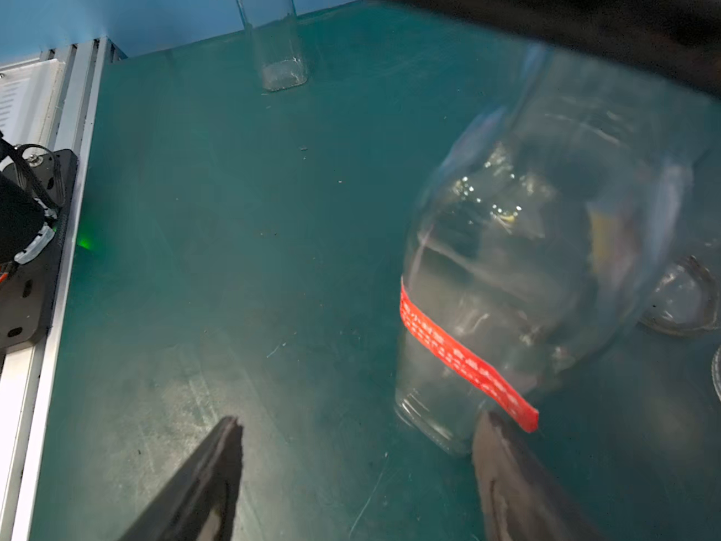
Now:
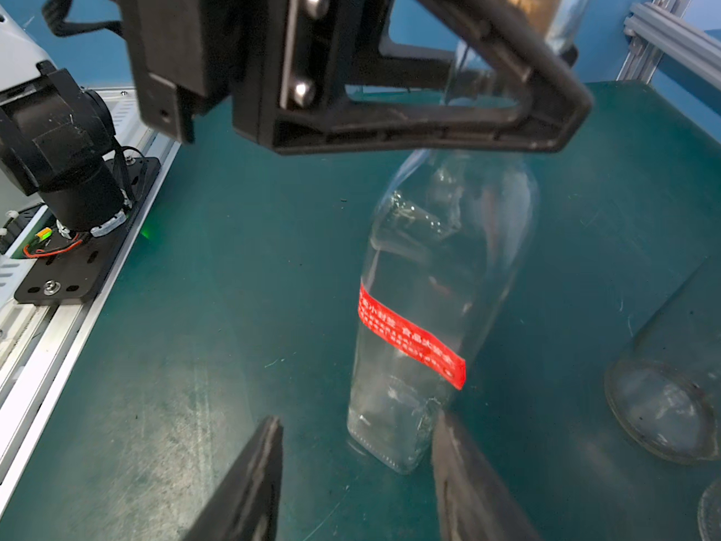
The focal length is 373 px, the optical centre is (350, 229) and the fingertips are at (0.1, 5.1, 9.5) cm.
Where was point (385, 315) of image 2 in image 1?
[431, 329]
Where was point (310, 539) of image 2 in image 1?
[362, 517]
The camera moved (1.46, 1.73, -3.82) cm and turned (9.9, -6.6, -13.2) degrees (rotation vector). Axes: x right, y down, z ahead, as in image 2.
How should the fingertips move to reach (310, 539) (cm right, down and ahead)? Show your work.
In image 1: (362, 517)
Lens distortion: small
Corrected for the turn = (362, 517) rotated by (-9.9, 6.6, 13.2) degrees = (325, 636)
Disparity in y = 636 - 539 = 97 px
Pixels from centre = 636 - 229 = 407 px
Depth = (focal length * move down - pixels from centre * move ahead) / disparity = (373 * 1.73 - 407 * (-3.82)) / 97 = (645.29 - (-1554.74)) / 97 = 2200.03 / 97 = 22.7 cm
Right of the camera ≈ -2.5 cm
Down from the camera ≈ 17.7 cm
Offset = (right, down, depth) - fingertips = (-2.5, 17.7, 22.7) - (0.1, 5.1, 9.5) = (-2.6, 12.6, 13.2) cm
Between the fingers? no
